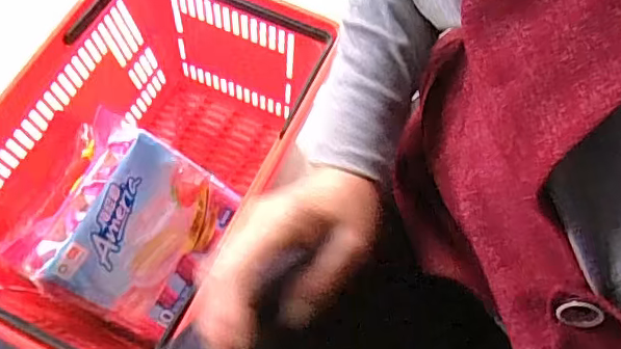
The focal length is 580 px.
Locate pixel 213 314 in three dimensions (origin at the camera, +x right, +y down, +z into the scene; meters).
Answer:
(-0.055, 0.079, 0.339)

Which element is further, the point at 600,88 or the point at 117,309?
the point at 117,309

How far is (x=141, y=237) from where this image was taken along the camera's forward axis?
0.634m

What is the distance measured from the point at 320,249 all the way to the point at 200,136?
57.4 centimetres

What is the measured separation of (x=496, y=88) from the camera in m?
0.272

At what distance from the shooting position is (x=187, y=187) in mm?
669

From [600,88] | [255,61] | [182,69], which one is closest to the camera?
[600,88]

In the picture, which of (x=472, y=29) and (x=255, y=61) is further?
(x=255, y=61)

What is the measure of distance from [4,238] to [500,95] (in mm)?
624

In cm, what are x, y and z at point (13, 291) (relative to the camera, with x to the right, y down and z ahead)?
(-34.6, 13.4, 68.7)

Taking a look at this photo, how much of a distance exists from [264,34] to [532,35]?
546mm

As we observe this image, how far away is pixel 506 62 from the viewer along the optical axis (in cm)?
26.3

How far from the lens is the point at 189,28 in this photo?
810 millimetres

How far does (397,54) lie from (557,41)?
189mm

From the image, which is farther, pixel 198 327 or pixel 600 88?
pixel 198 327

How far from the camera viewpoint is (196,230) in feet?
2.210

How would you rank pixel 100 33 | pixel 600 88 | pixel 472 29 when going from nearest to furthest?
pixel 600 88
pixel 472 29
pixel 100 33

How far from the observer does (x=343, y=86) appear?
430mm

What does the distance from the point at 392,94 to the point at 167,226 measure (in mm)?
339

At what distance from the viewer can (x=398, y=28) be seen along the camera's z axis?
1.391 feet

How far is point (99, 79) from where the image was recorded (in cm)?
77.0

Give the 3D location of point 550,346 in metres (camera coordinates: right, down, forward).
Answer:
(0.142, 0.101, 0.351)

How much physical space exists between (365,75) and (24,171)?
48.4cm
